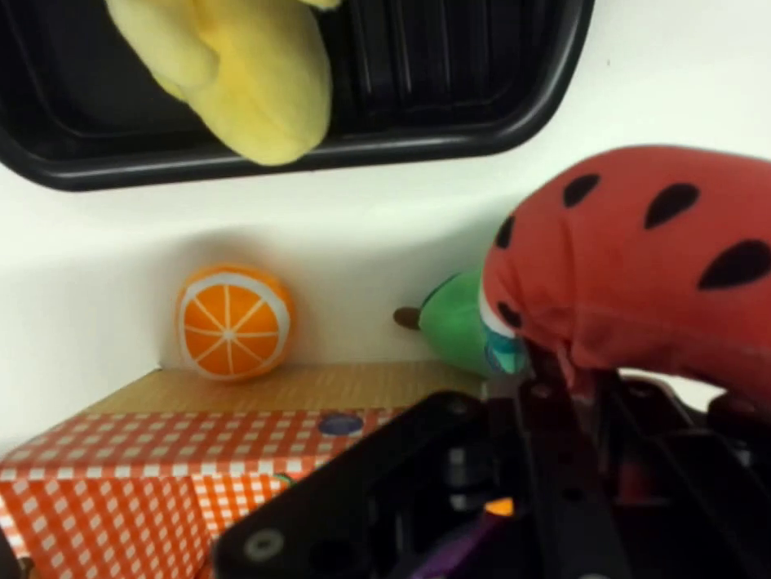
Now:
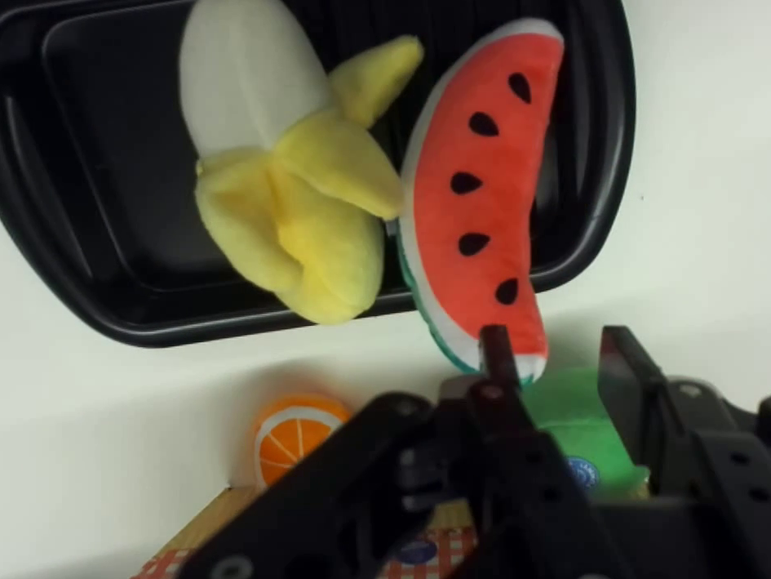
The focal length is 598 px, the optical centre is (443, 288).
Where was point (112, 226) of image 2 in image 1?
[28, 54]
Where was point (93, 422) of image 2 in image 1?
[8, 284]
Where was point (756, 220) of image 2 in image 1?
[729, 101]
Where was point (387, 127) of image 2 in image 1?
out of view
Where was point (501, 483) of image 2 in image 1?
on the gripper
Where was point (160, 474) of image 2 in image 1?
[83, 348]
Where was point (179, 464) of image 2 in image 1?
[104, 338]
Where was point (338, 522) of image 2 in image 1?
on the gripper
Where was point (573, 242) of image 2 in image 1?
[532, 98]
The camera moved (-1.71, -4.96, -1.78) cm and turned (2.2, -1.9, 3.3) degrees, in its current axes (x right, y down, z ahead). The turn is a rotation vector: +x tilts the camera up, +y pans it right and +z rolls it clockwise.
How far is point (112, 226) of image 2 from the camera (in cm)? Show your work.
Match in image 1: (28, 54)
Lens distortion: small
With the camera's turn undone = (28, 54) rotated by (-2.2, 1.9, -3.3) degrees = (50, 108)
Disparity in y = 108 - 226 = -118 px
Pixels from centre = 108 - 288 = -180 px
Depth = (focal length * move down - pixels from centre * move ahead) / disparity = (598 * (-4.96) - (-180) * (-1.78)) / (-118) = (-2966.08 - 320.4) / (-118) = -3286.48 / (-118) = 27.9 cm
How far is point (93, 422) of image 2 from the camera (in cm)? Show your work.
Match in image 1: (8, 284)
Lens distortion: small
With the camera's turn undone = (8, 284) rotated by (-2.2, 1.9, -3.3) degrees = (38, 331)
Disparity in y = 331 - 422 = -91 px
Pixels from centre = 331 - 288 = 43 px
Depth = (focal length * move down - pixels from centre * move ahead) / disparity = (598 * (-4.96) - 43 * (-1.78)) / (-91) = (-2966.08 - (-76.54)) / (-91) = -2889.54 / (-91) = 31.8 cm
